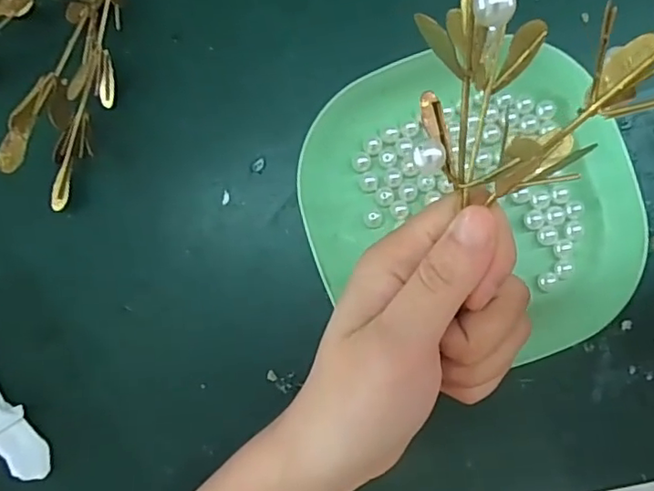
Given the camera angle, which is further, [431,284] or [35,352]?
[35,352]

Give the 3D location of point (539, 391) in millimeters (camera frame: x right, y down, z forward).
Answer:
(106, 72, 281)

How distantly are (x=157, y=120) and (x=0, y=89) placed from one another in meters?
0.090

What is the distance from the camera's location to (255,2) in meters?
0.298

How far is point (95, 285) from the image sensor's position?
0.970 ft

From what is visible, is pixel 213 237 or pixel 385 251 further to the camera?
pixel 213 237

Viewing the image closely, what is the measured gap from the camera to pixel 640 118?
278mm

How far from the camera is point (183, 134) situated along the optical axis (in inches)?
11.90

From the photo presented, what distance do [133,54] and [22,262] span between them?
121 millimetres

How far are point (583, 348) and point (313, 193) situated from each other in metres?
0.152

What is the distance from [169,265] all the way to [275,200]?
6.3 centimetres

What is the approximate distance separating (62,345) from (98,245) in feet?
0.182

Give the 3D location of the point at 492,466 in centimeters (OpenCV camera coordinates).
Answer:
(8.2, 11.0, 28.1)

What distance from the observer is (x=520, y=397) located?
282mm

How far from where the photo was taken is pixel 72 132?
293mm

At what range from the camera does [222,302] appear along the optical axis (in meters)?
0.299

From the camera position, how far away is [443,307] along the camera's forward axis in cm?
18.0

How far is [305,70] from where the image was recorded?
0.967 feet

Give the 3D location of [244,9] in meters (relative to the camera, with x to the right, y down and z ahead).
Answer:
(-0.042, -0.121, 0.299)

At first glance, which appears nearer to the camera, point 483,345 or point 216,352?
point 483,345

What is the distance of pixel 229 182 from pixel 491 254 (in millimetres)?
161
